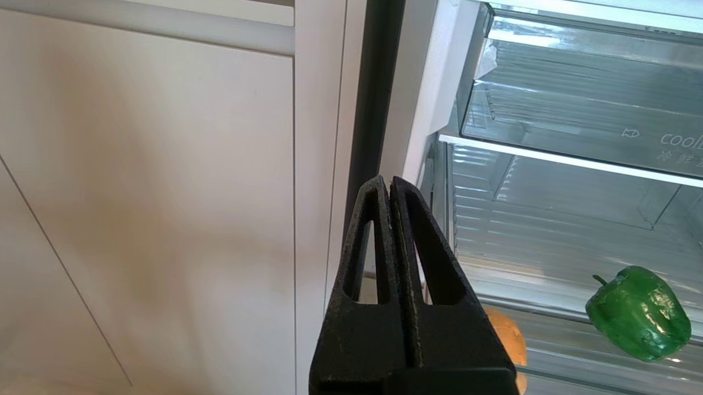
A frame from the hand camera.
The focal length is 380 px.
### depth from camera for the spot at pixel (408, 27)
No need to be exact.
The depth is 369 millimetres.

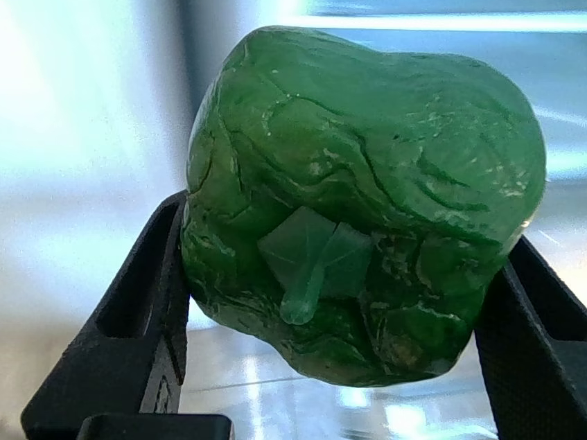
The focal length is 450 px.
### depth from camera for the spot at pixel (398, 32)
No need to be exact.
The depth is 338 millimetres.

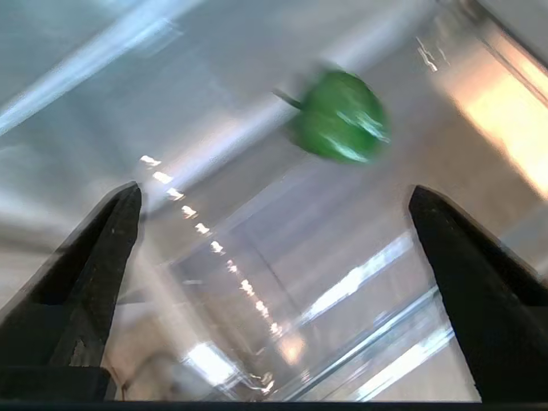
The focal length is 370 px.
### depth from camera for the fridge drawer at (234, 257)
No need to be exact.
The depth is 398 millimetres.

